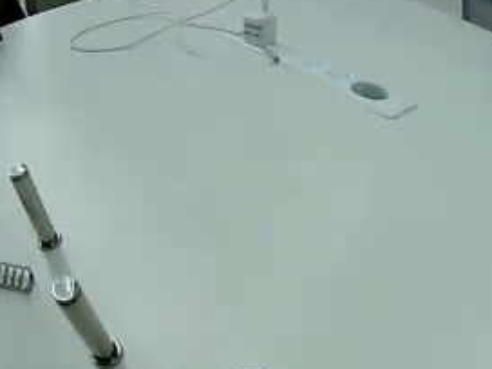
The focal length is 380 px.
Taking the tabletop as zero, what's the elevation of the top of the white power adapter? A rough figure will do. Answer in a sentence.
Its top is 0.04 metres up.

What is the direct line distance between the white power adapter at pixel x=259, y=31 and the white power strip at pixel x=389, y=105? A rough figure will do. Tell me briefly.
Estimated: 0.19 metres.

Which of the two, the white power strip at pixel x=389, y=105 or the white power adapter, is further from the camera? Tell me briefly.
Farther: the white power adapter

